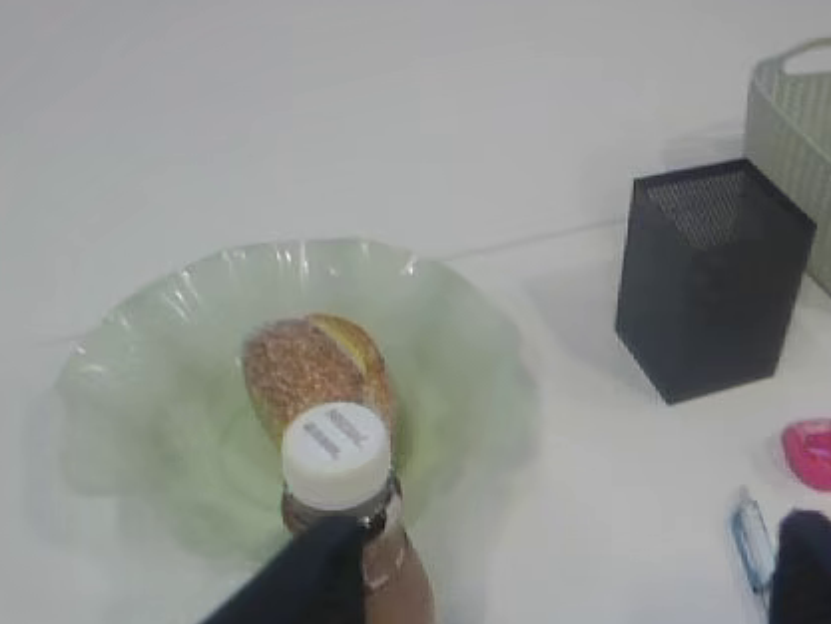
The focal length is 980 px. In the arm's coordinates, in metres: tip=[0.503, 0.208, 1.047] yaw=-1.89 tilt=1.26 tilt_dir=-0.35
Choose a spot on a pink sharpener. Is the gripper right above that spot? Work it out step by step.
Pink sharpener: at (820, 447)
Spot straight below the gripper: below the image
Gap right in the image ~ 0.158 m
Gap up in the image ~ 0.280 m
Image right, in the arm's axes = (cos(yaw), sin(yaw)) = (cos(-1.89), sin(-1.89)) = (-0.314, -0.949)
Image up, in the arm's axes = (-sin(yaw), cos(yaw)) = (0.949, -0.314)
Move = gap right * image right + gap up * image up = 0.158 * (-0.314, -0.949) + 0.280 * (0.949, -0.314) = (0.216, -0.238) m
Target = tip + move = (0.503, 0.208) + (0.216, -0.238) = (0.719, -0.030) m
Length of the move = sqrt(0.216**2 + (-0.238)**2) = 0.321 m
Lined up (within 0.02 m)? 0.321 >= 0.02, so no
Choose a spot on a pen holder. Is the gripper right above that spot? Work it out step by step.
Pen holder: at (718, 242)
Spot straight below the gripper: below the image
Gap right in the image ~ 0.103 m
Gap up in the image ~ 0.363 m
Image right, in the arm's axes = (cos(yaw), sin(yaw)) = (cos(-1.89), sin(-1.89)) = (-0.314, -0.949)
Image up, in the arm's axes = (-sin(yaw), cos(yaw)) = (0.949, -0.314)
Move = gap right * image right + gap up * image up = 0.103 * (-0.314, -0.949) + 0.363 * (0.949, -0.314) = (0.312, -0.212) m
Target = tip + move = (0.503, 0.208) + (0.312, -0.212) = (0.815, -0.004) m
Length of the move = sqrt(0.312**2 + (-0.212)**2) = 0.377 m
Lined up (within 0.02 m)? 0.377 >= 0.02, so no
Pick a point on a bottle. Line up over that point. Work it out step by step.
Bottle: at (337, 461)
Spot straight below the gripper: below the image
Gap right in the image ~ -0.056 m
Gap up in the image ~ 0.127 m
Image right, in the arm's axes = (cos(yaw), sin(yaw)) = (cos(-1.89), sin(-1.89)) = (-0.314, -0.949)
Image up, in the arm's axes = (-sin(yaw), cos(yaw)) = (0.949, -0.314)
Move = gap right * image right + gap up * image up = -0.056 * (-0.314, -0.949) + 0.127 * (0.949, -0.314) = (0.138, 0.013) m
Target = tip + move = (0.503, 0.208) + (0.138, 0.013) = (0.641, 0.221) m
Length of the move = sqrt(0.138**2 + 0.013**2) = 0.139 m
Lined up already (within 0.02 m)? 0.139 >= 0.02, so no
